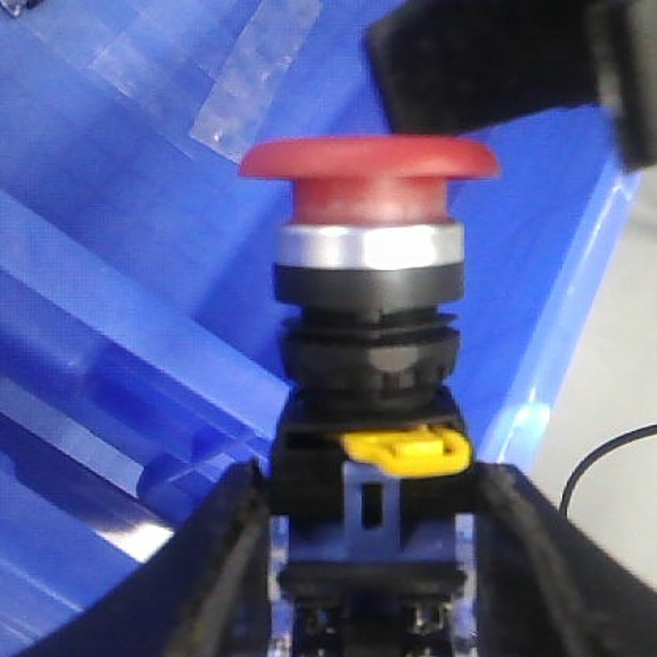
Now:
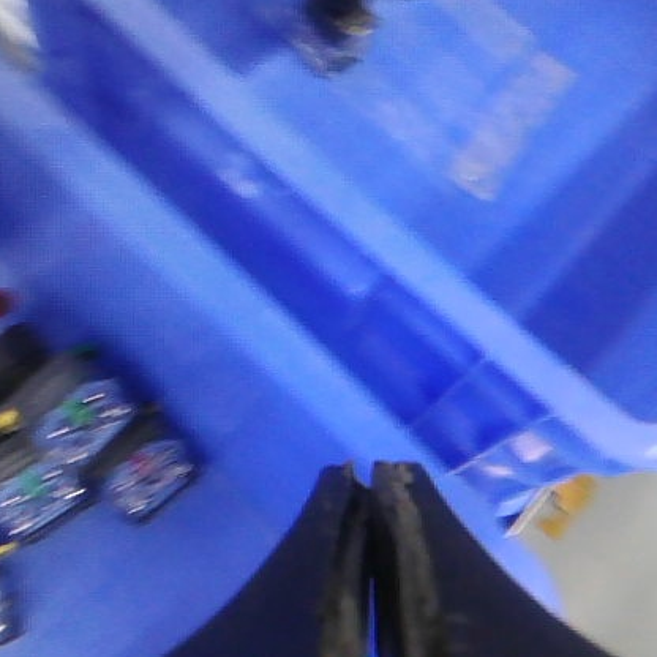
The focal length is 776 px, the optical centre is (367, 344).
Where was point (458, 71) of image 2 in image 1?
[186, 1]
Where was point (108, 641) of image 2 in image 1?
out of view
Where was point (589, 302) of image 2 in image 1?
hidden
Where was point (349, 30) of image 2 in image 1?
out of view
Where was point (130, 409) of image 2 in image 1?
out of view
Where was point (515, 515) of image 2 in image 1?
hidden
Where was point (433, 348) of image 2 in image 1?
[188, 413]
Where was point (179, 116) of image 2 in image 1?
out of view
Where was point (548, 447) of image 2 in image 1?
hidden
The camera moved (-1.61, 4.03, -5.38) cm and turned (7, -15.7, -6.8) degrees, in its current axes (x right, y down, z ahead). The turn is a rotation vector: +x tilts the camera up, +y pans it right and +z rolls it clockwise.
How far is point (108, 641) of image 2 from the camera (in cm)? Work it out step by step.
Same point in image 1: out of view, so can't triangulate
Depth by eye ≈ 31.7 cm
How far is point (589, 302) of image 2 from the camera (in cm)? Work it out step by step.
Same point in image 1: hidden, so can't triangulate
Depth by eye ≈ 42.2 cm
